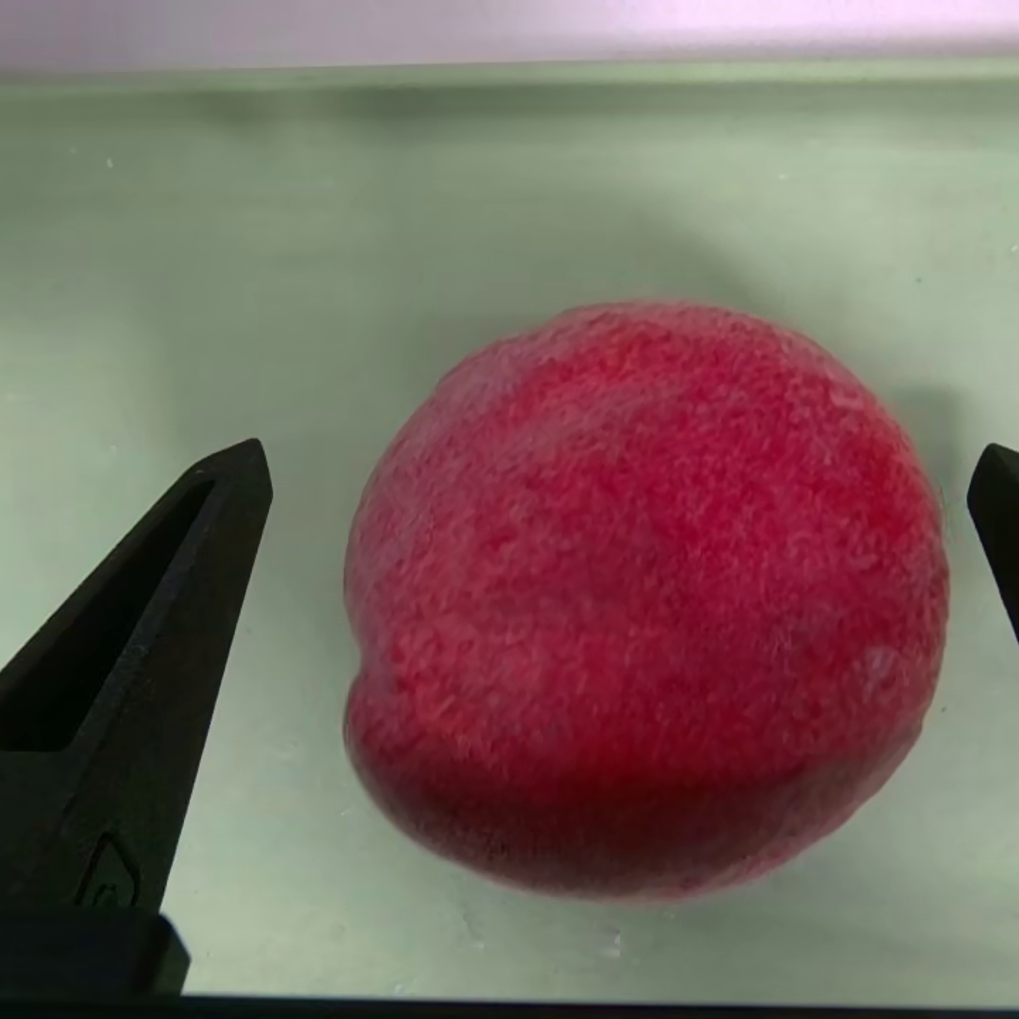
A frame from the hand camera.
[request] What's the actual width across the peach? Round it.
[reply] 2 in.
[request] How far off is the peach from whoever took this picture? Round it.
[reply] 3 in.
